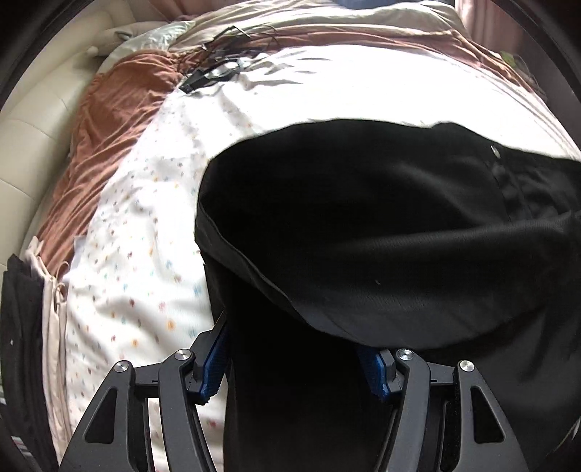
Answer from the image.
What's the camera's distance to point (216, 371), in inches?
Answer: Approximately 3.0 inches.
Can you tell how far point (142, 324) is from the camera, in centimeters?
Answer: Roughly 14.5 centimeters.
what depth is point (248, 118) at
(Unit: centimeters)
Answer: Roughly 25.1 centimeters.
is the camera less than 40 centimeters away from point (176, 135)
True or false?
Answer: True.
